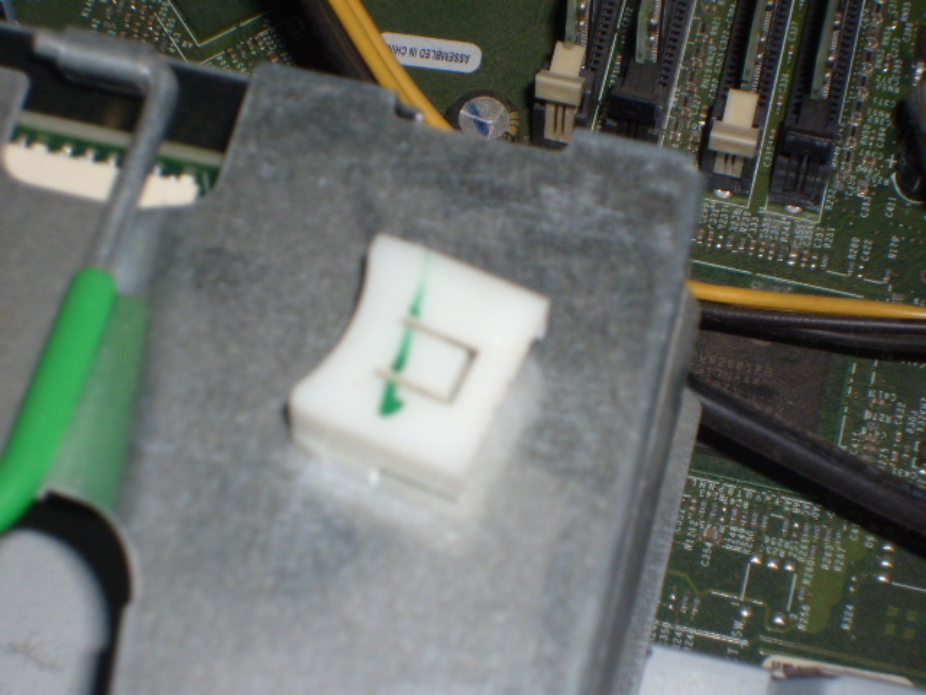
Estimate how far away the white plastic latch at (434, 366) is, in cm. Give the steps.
Edge pixels: (470, 265), (364, 465)
Physical size ≈ 2.3 cm
Apparent size = √((470 - 364)² + (465 - 265)²) = 226 px
Focal length ≈ 2800 px
Distance from the camera = focal length × physical size / apparent size = 2800 × 2.3 / 226 = 28.5 cm
